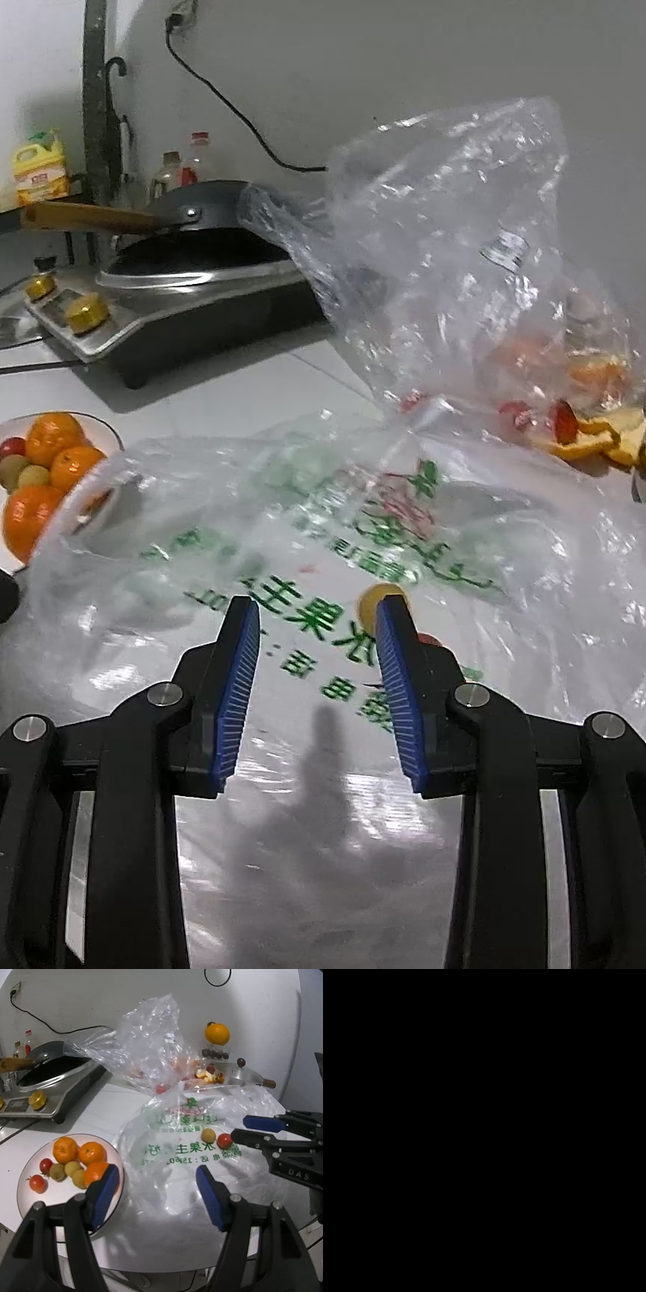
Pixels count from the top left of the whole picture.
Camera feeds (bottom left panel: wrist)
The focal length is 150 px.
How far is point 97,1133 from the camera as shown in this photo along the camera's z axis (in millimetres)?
284

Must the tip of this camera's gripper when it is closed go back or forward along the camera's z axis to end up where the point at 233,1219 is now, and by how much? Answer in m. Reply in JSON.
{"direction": "back", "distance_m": 0.071}

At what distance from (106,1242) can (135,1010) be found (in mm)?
408

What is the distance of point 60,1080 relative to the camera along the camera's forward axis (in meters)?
0.304

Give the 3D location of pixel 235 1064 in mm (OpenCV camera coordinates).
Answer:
(237, -210, 412)

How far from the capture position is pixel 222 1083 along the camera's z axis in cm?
41.3

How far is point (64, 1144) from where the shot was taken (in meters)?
0.192

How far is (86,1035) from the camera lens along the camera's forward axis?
0.397 meters

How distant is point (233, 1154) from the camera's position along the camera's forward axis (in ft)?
0.811

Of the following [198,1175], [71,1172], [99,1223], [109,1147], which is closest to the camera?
[99,1223]

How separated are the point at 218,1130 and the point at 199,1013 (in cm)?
53.4

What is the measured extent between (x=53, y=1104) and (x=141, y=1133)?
0.185m

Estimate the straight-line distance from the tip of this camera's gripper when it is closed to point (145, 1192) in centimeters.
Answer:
6.0

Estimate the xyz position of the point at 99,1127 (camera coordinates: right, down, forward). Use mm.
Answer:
(-128, -6, 295)

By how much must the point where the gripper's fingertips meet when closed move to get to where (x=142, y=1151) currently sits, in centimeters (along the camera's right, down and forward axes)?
(-2.5, -0.1, 10.5)

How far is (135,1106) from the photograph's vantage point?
1.169 ft

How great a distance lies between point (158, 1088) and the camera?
0.377 m

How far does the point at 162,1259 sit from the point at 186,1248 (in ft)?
0.101

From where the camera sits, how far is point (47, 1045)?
0.354 metres

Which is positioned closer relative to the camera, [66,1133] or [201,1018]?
[66,1133]

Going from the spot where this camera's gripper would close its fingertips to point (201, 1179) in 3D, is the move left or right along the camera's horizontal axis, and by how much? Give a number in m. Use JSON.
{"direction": "right", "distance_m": 0.034}

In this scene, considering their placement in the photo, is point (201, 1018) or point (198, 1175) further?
point (201, 1018)

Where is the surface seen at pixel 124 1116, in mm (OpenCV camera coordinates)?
(-79, -29, 323)

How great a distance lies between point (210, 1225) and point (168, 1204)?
0.205 feet

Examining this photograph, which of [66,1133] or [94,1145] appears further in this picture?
[66,1133]

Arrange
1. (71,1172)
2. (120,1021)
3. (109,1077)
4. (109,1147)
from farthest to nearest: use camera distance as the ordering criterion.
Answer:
(109,1077) > (120,1021) > (109,1147) > (71,1172)

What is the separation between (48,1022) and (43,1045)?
27.4cm
